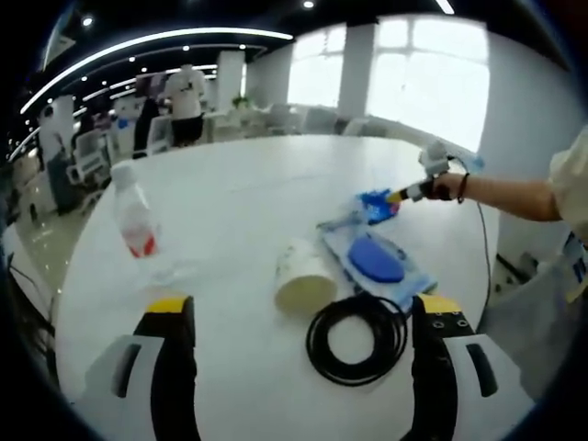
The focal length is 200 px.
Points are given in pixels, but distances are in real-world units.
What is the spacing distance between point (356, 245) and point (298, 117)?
8.864 ft

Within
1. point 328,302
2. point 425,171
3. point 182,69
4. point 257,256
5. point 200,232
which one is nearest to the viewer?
point 328,302

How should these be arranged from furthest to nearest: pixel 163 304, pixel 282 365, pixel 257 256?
pixel 257 256, pixel 282 365, pixel 163 304

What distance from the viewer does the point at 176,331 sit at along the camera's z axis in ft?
0.20

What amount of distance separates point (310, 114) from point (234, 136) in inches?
48.65

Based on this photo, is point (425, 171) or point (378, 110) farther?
point (378, 110)

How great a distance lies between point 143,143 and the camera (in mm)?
1499

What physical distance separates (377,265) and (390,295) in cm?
5.8

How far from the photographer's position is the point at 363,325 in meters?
0.21

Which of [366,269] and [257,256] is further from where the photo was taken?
[257,256]

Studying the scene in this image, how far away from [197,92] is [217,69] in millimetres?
3596

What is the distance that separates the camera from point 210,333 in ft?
0.59

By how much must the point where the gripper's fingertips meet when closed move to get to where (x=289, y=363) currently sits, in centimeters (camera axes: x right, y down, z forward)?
(-1.0, 10.6, 3.9)

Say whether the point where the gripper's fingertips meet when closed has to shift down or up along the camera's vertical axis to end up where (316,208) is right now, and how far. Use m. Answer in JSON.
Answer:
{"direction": "up", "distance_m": 0.067}

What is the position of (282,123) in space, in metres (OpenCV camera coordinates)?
(-0.293, -1.385, 2.705)

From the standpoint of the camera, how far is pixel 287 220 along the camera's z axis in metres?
0.38

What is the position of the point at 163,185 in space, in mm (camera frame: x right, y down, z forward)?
(-418, -92, 475)

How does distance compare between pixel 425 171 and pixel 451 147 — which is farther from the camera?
pixel 451 147

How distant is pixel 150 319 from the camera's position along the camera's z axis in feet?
0.21

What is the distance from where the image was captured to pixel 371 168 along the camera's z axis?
736 millimetres

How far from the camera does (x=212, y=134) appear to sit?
2516 millimetres

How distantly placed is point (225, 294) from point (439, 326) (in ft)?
0.79

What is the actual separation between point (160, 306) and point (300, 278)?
0.451 ft

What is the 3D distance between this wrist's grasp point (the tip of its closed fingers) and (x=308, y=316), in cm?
11.9

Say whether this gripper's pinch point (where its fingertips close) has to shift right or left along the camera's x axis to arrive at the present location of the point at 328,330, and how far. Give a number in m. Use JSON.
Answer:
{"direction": "right", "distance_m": 0.033}

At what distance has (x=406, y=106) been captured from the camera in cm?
199.2

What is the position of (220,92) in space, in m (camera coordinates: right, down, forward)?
(-2.252, -3.426, 4.301)
